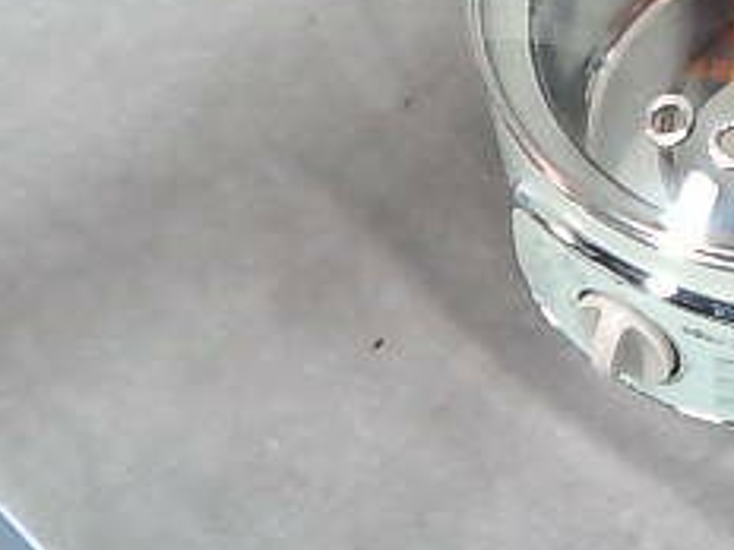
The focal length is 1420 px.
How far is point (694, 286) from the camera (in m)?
0.430
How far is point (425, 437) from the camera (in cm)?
56.2
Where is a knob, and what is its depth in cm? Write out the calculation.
Position in the image: (628, 349)
Edges: (583, 322), (676, 368)
Size in the image = sqrt((676 - 583)^2 + (368 - 322)^2) = 104 px
True size ≈ 3.4 cm
Depth = focal length * true size / size in the image = 1420 * 3.4 / 104 = 46.4 cm
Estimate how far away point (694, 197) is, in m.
0.521
